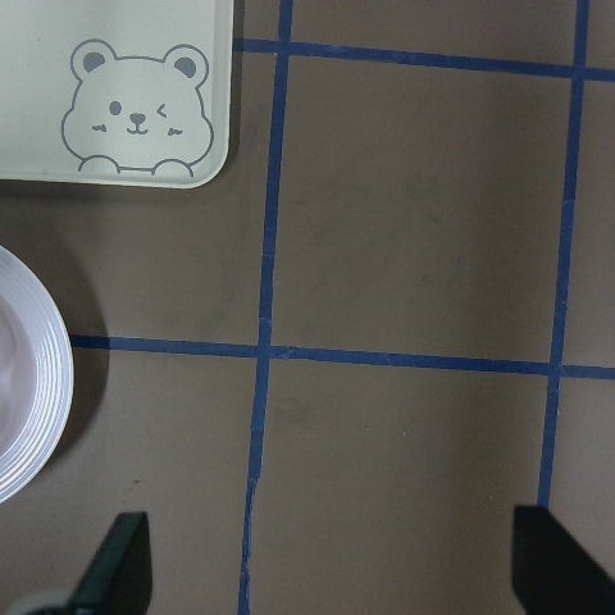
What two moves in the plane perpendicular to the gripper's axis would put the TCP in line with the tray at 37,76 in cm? Left 20.3 cm, then up 20.9 cm
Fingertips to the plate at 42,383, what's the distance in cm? 34.9 cm
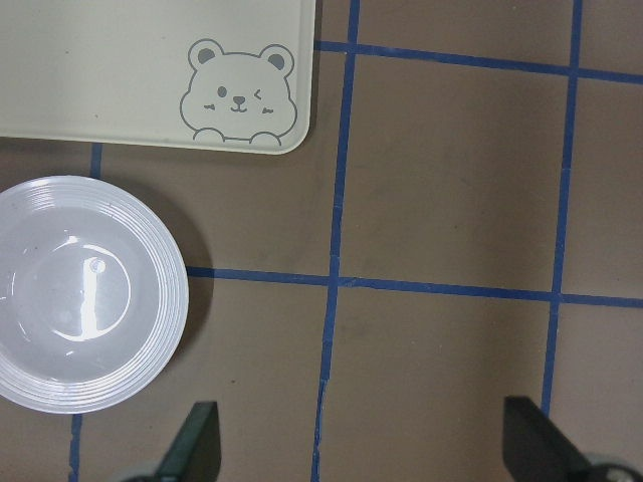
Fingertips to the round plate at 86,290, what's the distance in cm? 39.2 cm
